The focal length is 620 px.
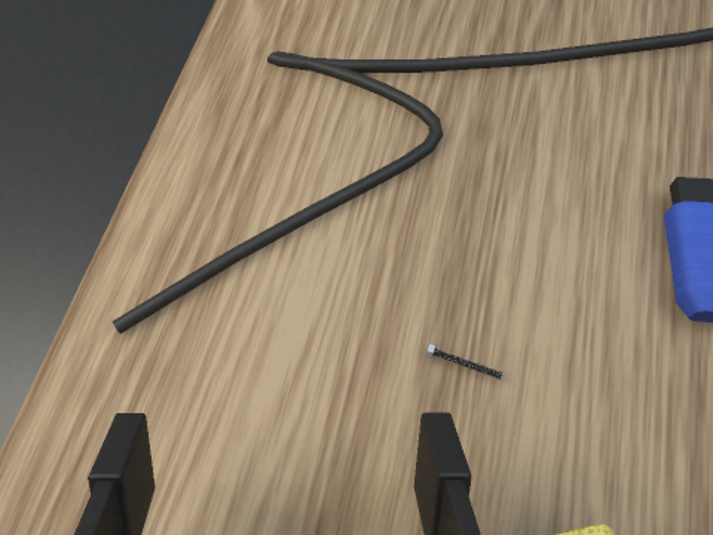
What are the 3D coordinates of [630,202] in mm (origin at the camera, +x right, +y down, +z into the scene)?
(105, -25, 245)

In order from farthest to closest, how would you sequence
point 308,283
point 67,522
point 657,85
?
point 657,85 > point 308,283 > point 67,522

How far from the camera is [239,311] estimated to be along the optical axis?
0.226 metres

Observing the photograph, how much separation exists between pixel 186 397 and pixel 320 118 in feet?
0.424

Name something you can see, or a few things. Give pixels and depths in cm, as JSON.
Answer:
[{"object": "plug", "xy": [706, 251], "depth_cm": 22.0}, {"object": "bolt", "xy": [462, 361], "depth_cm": 21.4}]

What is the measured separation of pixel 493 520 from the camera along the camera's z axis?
0.195 meters

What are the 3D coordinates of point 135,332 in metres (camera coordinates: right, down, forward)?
(-0.081, 0.024, 0.223)

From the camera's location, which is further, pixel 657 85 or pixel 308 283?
pixel 657 85

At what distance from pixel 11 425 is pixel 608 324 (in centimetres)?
21.2

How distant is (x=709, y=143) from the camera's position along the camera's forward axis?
25.7cm

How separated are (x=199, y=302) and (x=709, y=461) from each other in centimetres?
17.8

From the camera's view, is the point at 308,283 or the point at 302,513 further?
the point at 308,283

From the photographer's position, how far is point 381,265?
9.21 inches

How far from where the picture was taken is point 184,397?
212mm

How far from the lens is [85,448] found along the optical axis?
20.5cm

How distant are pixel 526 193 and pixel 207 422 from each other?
148 mm

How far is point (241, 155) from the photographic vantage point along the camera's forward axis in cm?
25.7

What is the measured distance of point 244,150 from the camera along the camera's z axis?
0.258m
